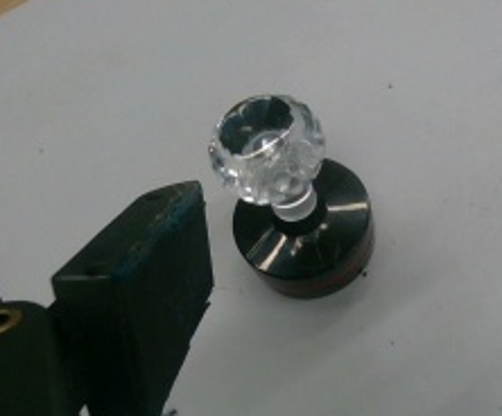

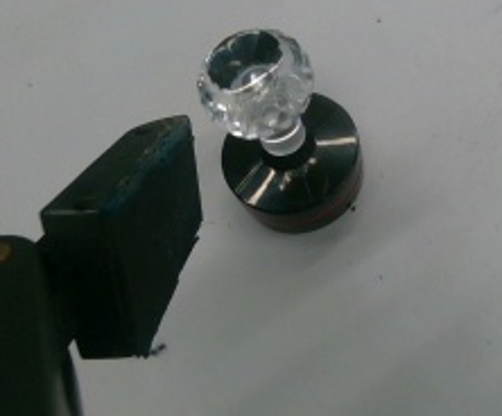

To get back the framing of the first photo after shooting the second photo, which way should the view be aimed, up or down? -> up
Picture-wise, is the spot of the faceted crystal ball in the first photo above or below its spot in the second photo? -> below
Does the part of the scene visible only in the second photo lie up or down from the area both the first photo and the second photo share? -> down
